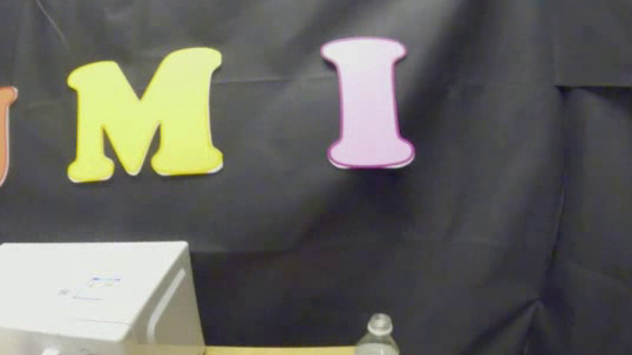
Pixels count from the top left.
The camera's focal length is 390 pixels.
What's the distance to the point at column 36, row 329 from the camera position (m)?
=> 0.297 m
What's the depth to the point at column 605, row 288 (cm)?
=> 54.6 cm
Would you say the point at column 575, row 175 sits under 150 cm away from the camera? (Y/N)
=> Y
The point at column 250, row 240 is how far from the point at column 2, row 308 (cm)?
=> 49.5 cm
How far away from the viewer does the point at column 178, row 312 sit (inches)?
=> 19.5 in
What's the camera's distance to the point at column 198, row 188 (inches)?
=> 29.2 in
